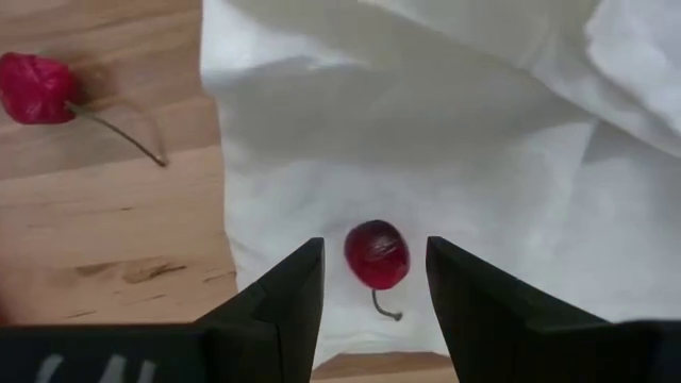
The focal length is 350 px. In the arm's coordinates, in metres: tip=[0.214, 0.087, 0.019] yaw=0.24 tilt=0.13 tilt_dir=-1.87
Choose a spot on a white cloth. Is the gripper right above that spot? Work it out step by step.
White cloth: pixel (447, 160)
Going straight down, the gripper lands at: (380, 235)
Offset right in the image ≈ 0.022 m
Offset up in the image ≈ 0.022 m
Image right, in the arm's axes = (cos(yaw), sin(yaw)) = (cos(0.24), sin(0.24)) = (0.971, 0.238)
Image up, in the arm's axes = (-sin(yaw), cos(yaw)) = (-0.238, 0.971)
Move = offset right × image right + offset up × image up = 0.022 × (0.971, 0.238) + 0.022 × (-0.238, 0.971) = (0.016, 0.027) m
Target = tip + move = (0.214, 0.087) + (0.016, 0.027) = (0.230, 0.114) m
Distance to move = √(0.016² + 0.027²) = 0.031 m
Lined up (within 0.02 m)? 0.031 ≥ 0.02, so no
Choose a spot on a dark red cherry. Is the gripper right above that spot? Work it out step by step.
Dark red cherry: pixel (375, 253)
Going straight down, the gripper lands at: (380, 235)
Offset right in the image ≈ -0.001 m
Offset up in the image ≈ -0.006 m
Image right, in the arm's axes = (cos(yaw), sin(yaw)) = (cos(0.24), sin(0.24)) = (0.971, 0.238)
Image up, in the arm's axes = (-sin(yaw), cos(yaw)) = (-0.238, 0.971)
Move = offset right × image right + offset up × image up = -0.001 × (0.971, 0.238) + (-0.006) × (-0.238, 0.971) = (0.000, -0.006) m
Target = tip + move = (0.214, 0.087) + (0.000, -0.006) = (0.214, 0.081) m
Distance to move = √(0.000² + (-0.006)²) = 0.006 m
Lined up (within 0.02 m)? 0.006 < 0.02, so yes
